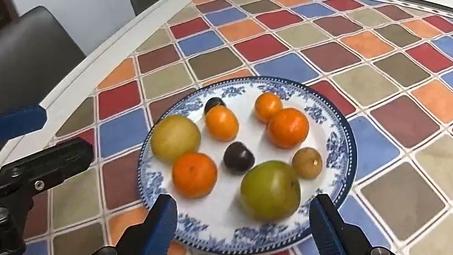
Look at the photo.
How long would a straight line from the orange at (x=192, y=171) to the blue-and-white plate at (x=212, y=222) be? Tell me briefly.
4.7 centimetres
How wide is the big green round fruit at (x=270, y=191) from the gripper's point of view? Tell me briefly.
Looks like 4.6 centimetres.
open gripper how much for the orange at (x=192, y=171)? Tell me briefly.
About 4.0 centimetres across.
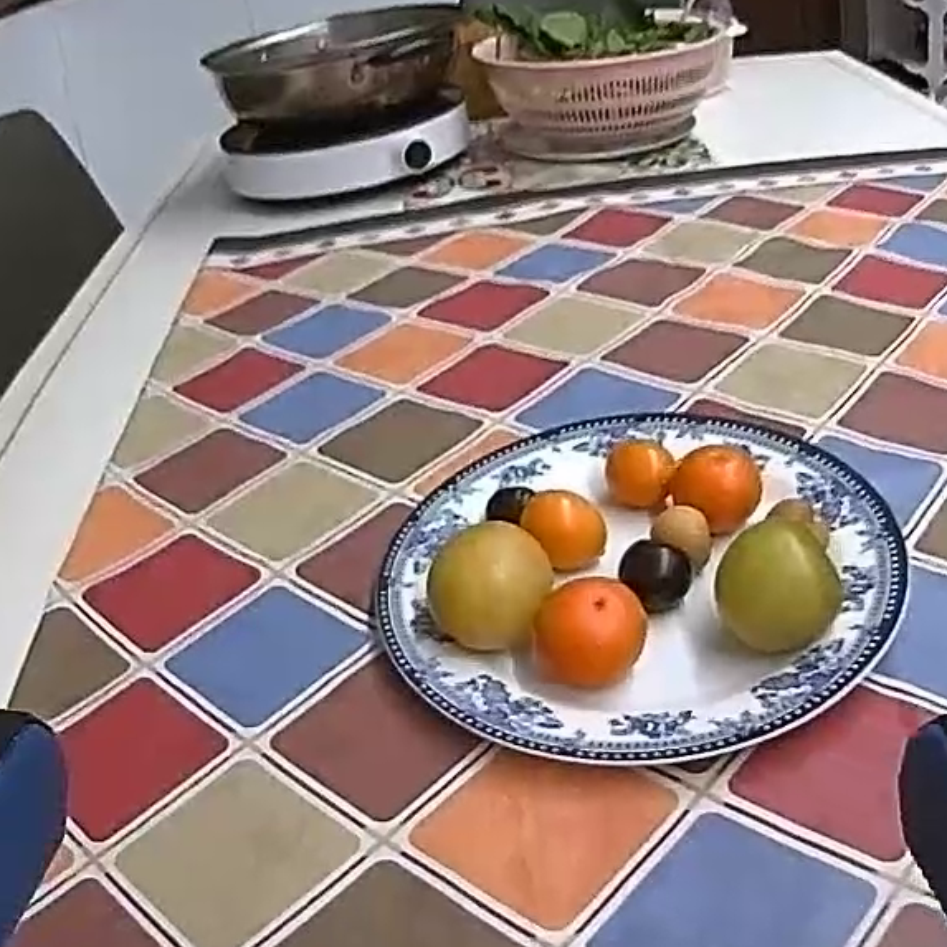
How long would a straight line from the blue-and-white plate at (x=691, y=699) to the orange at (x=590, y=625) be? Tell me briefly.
4.7 centimetres
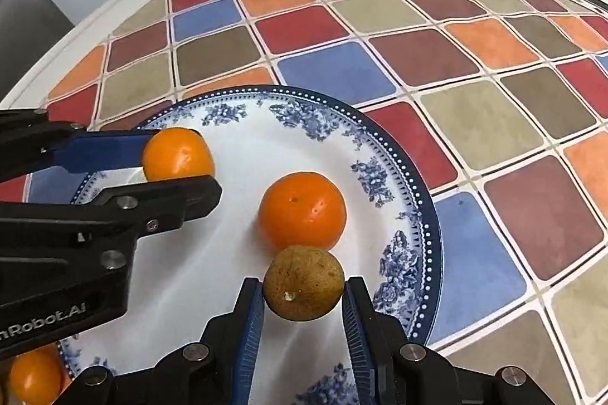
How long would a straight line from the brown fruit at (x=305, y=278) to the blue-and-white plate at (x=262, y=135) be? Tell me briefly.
12.0 centimetres
